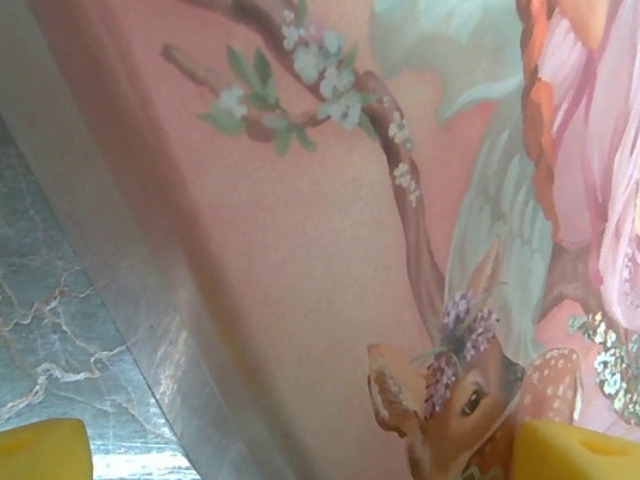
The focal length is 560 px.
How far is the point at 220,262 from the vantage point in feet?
0.22

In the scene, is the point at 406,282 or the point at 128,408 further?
the point at 128,408

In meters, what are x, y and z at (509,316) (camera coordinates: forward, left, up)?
(0.087, -0.029, -0.012)

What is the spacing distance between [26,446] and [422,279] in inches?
2.41

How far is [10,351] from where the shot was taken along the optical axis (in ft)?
0.39

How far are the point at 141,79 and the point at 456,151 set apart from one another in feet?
0.14

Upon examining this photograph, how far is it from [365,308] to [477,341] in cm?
2.1

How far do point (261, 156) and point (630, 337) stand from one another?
88mm

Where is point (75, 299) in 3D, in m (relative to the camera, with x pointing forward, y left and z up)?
(0.126, 0.057, -0.014)

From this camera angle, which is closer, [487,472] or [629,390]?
[487,472]

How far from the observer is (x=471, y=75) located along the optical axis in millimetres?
79

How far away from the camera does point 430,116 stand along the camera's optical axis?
0.252ft

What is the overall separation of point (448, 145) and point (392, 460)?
0.148ft

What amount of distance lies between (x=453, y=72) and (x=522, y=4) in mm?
16

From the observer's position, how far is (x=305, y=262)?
0.07m

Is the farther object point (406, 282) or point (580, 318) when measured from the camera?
point (580, 318)

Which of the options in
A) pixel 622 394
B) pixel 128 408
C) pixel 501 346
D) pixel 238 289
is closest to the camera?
pixel 238 289

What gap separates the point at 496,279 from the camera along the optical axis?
0.08 metres

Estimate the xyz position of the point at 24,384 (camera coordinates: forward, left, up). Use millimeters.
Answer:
(121, 67, -33)

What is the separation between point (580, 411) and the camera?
105 millimetres

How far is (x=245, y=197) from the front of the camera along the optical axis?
66 millimetres

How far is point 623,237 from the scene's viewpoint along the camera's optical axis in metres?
0.10

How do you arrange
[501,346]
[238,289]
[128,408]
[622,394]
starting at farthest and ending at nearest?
[128,408]
[622,394]
[501,346]
[238,289]
